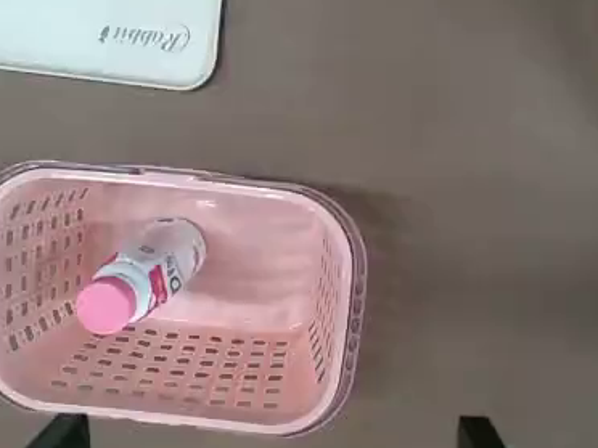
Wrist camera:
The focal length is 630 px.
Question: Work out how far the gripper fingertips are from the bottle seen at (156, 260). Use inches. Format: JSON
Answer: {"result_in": 14.1}

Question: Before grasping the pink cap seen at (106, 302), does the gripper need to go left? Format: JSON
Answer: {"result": true}

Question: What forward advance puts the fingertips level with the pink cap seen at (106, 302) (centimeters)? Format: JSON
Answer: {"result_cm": 27.1}

